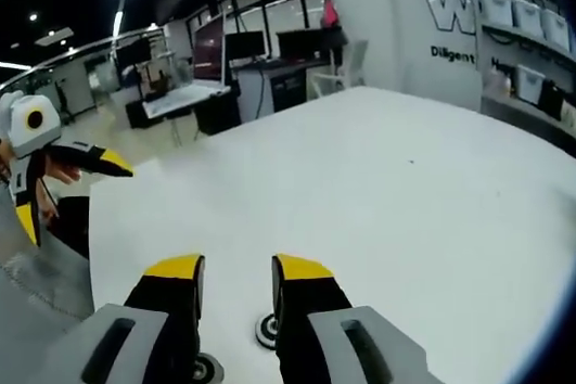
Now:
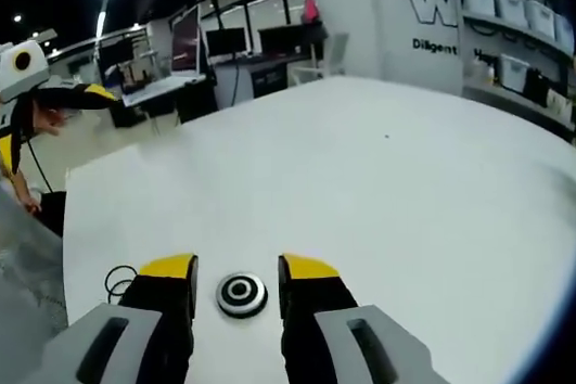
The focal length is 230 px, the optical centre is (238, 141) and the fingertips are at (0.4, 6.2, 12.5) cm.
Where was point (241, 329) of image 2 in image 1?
[271, 357]
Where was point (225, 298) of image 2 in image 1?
[264, 334]
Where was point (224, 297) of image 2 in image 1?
[263, 333]
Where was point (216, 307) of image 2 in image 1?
[252, 339]
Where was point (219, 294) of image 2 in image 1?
[258, 329]
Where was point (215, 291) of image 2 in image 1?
[253, 325]
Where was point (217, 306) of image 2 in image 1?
[255, 339]
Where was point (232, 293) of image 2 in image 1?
[270, 329]
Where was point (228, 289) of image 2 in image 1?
[266, 325]
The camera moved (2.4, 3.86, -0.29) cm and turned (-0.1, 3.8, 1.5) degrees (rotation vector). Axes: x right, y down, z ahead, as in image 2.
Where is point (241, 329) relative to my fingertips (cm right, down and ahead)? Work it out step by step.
Same point in image 1: (271, 357)
Lens distortion: too large to triangulate
Depth ≈ 14.2 cm
Right of the camera ≈ 0.2 cm
Down from the camera ≈ 15.5 cm
From the fingertips = (right, down, depth) - fingertips = (0.2, 15.5, 14.2) - (0.4, 6.2, 12.5) = (-0.2, 9.3, 1.7) cm
Would the fingertips close on that exact spot? no
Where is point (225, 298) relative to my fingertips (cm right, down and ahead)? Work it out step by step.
Same point in image 1: (264, 334)
Lens distortion: too large to triangulate
Depth ≈ 15.6 cm
Right of the camera ≈ -1.1 cm
Down from the camera ≈ 12.9 cm
From the fingertips = (right, down, depth) - fingertips = (-1.1, 12.9, 15.6) - (0.4, 6.2, 12.5) = (-1.5, 6.7, 3.1) cm
Would the fingertips close on that exact spot? no
